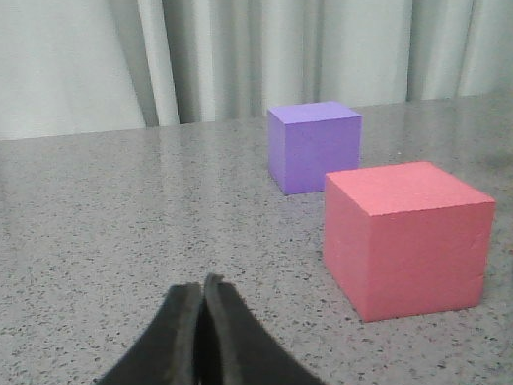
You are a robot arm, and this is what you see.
The pink block is approximately 85 mm in width.
From the viewpoint of this photo, the pink block is 223 mm away.
